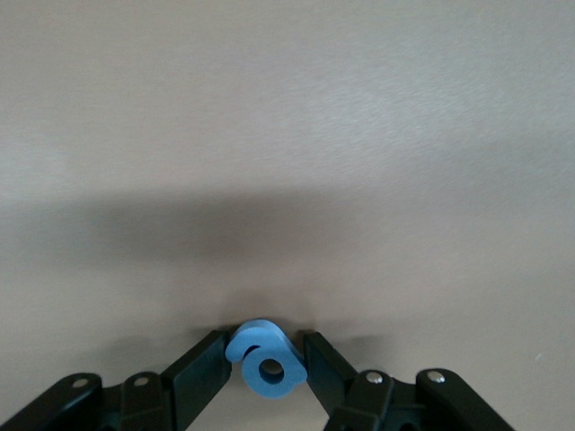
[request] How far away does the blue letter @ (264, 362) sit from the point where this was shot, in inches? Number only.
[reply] 6
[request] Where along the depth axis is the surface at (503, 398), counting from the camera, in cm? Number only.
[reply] 15
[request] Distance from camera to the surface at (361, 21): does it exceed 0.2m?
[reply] No.
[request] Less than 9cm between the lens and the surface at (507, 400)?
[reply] No.
